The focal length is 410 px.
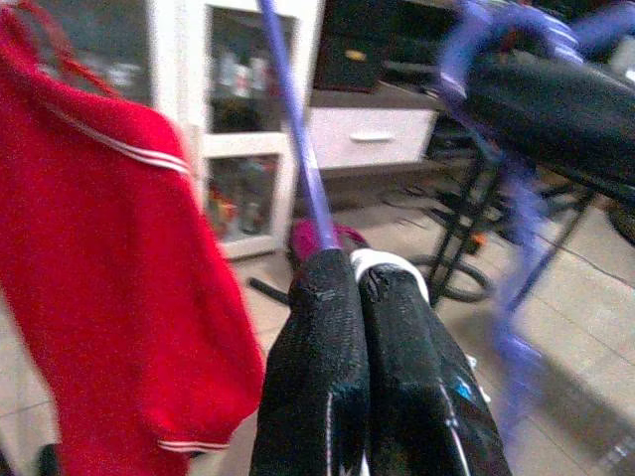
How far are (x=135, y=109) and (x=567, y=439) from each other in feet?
4.01

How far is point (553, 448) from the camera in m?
0.99

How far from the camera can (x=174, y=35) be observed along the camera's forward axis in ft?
2.90

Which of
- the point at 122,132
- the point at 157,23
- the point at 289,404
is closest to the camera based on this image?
the point at 289,404

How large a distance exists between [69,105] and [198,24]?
0.74 meters

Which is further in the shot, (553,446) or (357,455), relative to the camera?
(553,446)

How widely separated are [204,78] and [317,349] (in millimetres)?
1017

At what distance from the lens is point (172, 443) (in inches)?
14.06

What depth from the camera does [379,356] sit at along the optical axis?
0.214 ft

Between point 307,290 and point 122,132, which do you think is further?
point 122,132

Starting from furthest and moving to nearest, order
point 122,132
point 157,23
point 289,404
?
point 157,23, point 122,132, point 289,404

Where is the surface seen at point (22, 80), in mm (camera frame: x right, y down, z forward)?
(-203, -108, 281)

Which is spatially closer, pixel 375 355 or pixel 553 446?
pixel 375 355

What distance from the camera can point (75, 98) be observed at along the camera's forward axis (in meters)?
0.26

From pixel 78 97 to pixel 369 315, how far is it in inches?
10.71

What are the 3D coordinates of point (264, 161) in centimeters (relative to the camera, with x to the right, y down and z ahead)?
(-15.6, -22.6, 120.6)

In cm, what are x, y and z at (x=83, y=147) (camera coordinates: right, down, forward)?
(-16.5, -6.4, 28.7)

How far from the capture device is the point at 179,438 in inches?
14.06

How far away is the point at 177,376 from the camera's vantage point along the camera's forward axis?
0.34 m

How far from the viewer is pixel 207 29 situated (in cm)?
92.0

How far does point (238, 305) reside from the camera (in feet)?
1.01

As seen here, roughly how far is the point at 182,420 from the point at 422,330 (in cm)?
34.4
